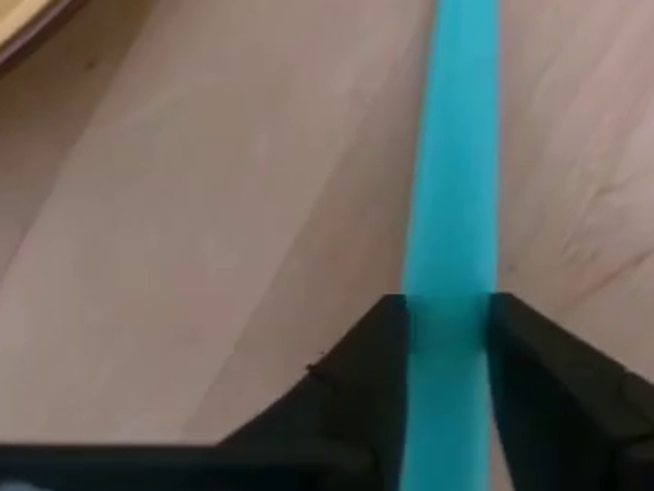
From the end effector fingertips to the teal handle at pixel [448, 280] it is 0.3 in.
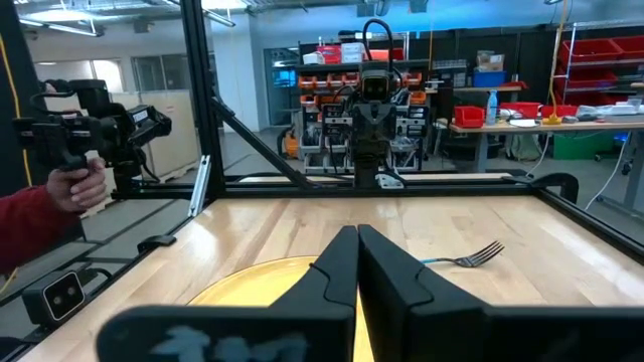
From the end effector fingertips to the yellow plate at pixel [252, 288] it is 13.1 in.
